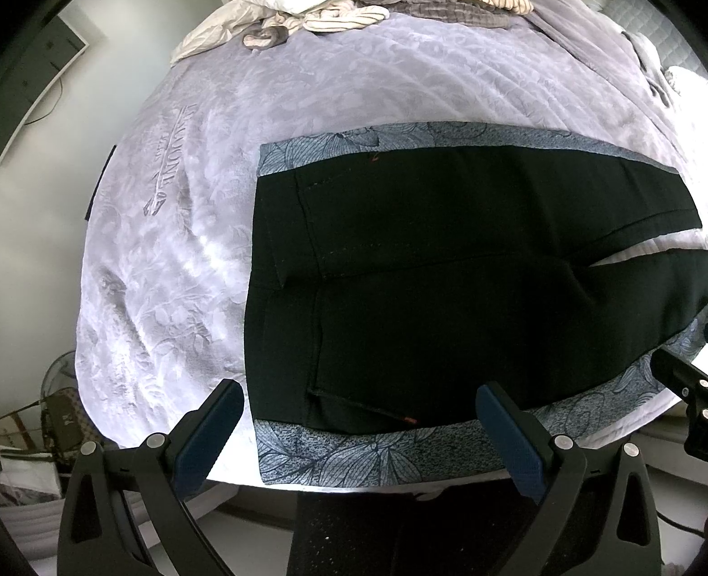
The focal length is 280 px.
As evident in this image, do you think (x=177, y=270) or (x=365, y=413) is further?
(x=177, y=270)

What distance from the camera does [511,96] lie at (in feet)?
0.855

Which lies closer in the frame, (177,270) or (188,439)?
(188,439)

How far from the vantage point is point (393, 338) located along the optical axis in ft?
0.605

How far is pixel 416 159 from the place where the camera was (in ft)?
0.788

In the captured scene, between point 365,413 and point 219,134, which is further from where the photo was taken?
point 219,134

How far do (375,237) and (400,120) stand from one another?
148 millimetres

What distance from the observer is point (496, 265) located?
195 millimetres

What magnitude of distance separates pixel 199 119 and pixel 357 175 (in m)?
0.287

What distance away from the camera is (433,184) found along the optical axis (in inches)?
9.05

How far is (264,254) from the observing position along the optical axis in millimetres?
232

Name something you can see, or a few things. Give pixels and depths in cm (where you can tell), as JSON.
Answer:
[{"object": "lilac quilted bedspread", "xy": [184, 245], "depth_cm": 25.3}, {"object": "bag", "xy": [62, 418]}]

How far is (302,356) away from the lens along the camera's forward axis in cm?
19.0

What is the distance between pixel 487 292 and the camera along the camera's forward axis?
187 mm

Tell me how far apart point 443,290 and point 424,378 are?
0.065 metres

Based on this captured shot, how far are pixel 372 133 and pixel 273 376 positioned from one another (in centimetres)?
24.7

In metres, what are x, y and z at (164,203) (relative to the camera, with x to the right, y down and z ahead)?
(-0.236, -0.107, 0.275)

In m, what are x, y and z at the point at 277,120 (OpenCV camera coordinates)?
(-0.091, -0.202, 0.280)
